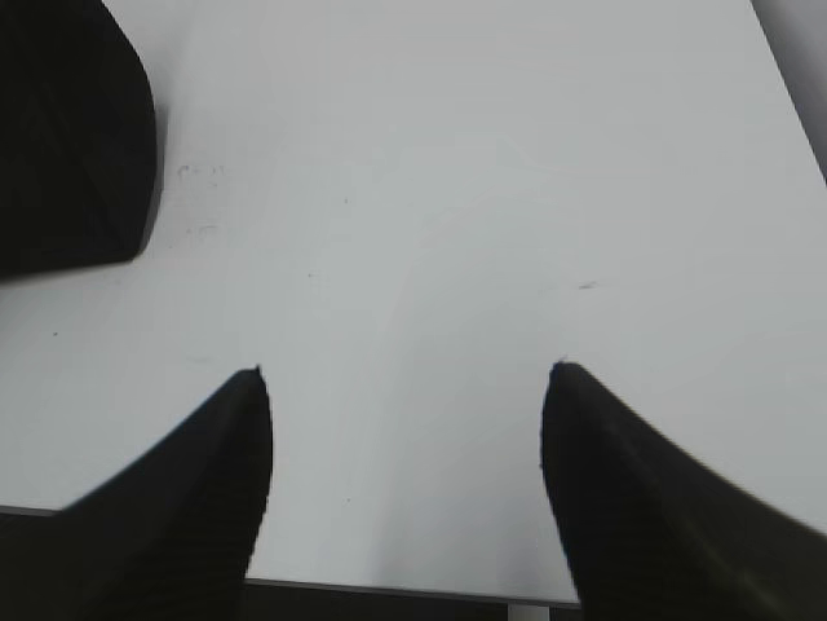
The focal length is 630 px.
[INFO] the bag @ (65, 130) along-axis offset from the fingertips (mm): 238
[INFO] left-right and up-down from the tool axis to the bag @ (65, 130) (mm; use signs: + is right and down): (-173, -11)
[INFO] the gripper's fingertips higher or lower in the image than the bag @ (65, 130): lower
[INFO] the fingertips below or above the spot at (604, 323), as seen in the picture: below
